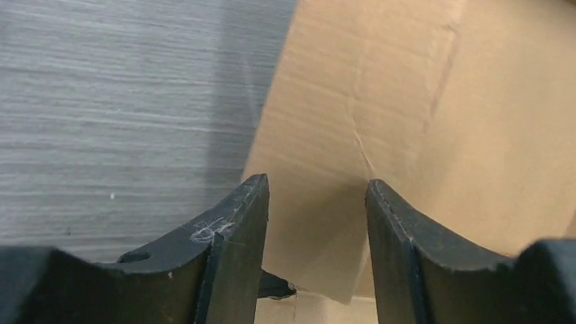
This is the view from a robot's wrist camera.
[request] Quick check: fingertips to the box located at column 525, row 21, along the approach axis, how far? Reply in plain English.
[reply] About 13.6 cm along the axis.
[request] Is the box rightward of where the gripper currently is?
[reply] yes
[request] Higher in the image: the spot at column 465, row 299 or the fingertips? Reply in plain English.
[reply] The fingertips are higher in the image.
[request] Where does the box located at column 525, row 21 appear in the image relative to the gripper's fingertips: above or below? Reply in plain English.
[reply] In the image, the box located at column 525, row 21 is above the gripper's fingertips.
